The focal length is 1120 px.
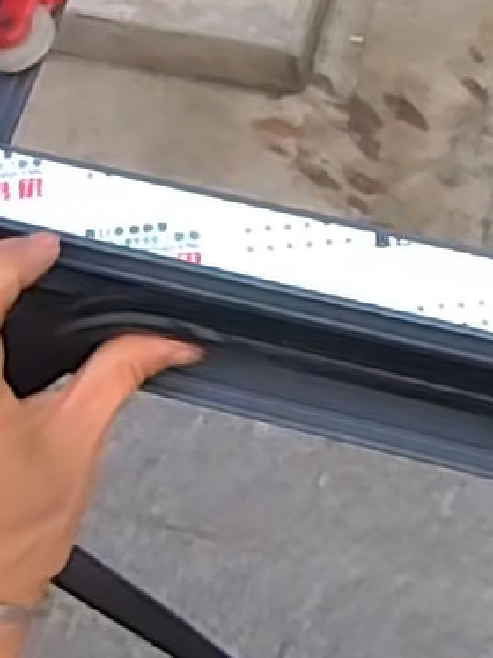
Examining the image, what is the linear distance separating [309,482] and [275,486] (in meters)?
0.045

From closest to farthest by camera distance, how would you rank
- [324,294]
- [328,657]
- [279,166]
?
1. [324,294]
2. [328,657]
3. [279,166]

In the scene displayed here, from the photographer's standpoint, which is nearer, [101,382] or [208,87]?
[101,382]

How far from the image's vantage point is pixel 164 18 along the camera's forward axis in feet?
5.229

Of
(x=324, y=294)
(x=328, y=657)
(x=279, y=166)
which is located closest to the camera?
(x=324, y=294)

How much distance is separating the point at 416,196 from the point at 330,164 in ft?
0.441

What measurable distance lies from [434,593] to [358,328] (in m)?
1.148

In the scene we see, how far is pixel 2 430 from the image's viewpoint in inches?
13.58

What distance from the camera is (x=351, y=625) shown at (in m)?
1.442

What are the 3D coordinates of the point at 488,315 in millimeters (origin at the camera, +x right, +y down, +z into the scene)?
(74, -4, 340)

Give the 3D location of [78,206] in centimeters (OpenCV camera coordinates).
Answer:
(-5.5, -4.0, 36.4)

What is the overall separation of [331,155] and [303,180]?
0.180 ft

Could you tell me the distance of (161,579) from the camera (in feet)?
4.820

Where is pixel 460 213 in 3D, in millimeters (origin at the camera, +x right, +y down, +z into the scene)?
(307, -165, 1586)

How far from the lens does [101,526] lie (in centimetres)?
148.1

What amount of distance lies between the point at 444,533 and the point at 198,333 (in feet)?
3.715

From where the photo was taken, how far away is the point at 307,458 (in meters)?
1.490

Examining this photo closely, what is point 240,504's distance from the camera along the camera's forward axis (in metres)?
1.497

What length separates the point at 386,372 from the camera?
37.2 centimetres

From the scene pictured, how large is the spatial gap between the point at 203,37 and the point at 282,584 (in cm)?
76.5

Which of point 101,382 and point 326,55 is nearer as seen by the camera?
point 101,382

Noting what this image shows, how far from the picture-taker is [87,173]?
0.369m

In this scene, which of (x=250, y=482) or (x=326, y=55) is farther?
(x=326, y=55)
